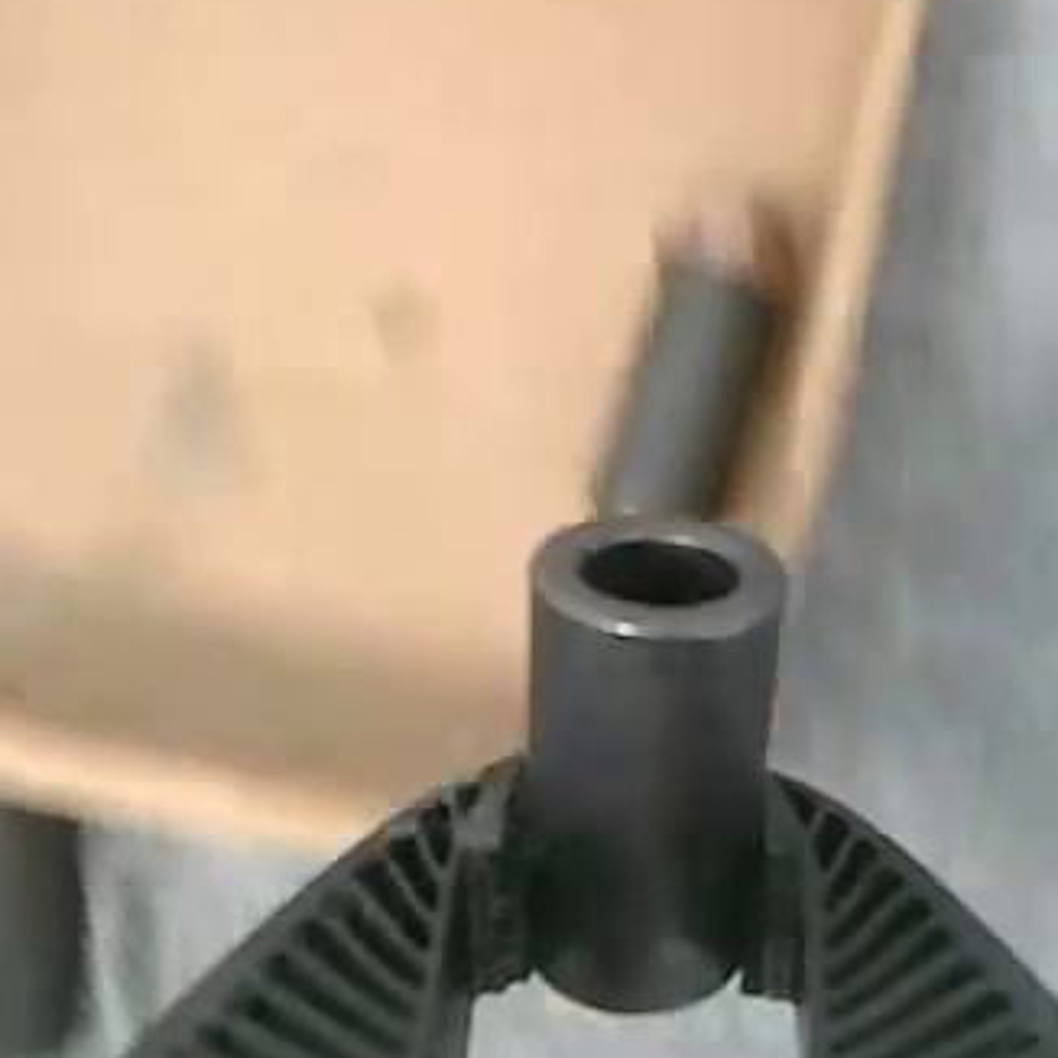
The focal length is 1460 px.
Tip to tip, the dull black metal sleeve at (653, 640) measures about 3.9 cm.
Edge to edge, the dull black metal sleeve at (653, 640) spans 1.9 cm.
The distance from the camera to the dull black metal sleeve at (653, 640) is 10.2 cm.
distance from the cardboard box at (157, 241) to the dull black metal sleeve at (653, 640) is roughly 16.2 cm
